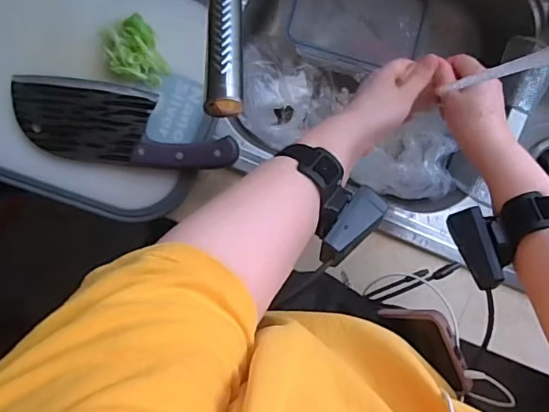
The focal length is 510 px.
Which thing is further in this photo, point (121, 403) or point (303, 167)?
point (303, 167)

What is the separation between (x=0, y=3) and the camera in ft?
1.840

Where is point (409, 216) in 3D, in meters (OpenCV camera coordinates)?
(0.172, 0.013, 0.628)

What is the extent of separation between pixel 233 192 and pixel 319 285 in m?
0.176

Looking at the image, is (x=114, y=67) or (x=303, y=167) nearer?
(x=303, y=167)

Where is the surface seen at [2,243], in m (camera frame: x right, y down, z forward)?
(-0.678, 0.086, 1.390)

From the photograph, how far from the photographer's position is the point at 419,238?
61.1 cm

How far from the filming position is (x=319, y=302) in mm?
512

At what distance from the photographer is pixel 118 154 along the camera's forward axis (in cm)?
57.6

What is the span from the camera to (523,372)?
0.598 m

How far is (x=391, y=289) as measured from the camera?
57.6 cm

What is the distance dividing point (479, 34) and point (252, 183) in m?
0.514

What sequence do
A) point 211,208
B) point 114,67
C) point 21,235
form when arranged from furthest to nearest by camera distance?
point 21,235 → point 114,67 → point 211,208

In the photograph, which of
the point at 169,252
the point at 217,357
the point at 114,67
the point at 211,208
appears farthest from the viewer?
the point at 114,67

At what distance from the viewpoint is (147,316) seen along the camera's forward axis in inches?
10.87

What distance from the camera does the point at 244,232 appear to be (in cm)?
36.7

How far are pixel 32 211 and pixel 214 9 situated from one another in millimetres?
1228

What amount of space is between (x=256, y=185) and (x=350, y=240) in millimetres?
90

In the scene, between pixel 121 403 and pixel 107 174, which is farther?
pixel 107 174

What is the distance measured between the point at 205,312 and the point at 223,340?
0.065ft

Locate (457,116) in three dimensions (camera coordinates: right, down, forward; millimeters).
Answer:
(185, -90, 485)

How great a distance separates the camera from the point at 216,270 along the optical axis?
1.097 ft

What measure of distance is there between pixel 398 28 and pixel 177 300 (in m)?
0.554
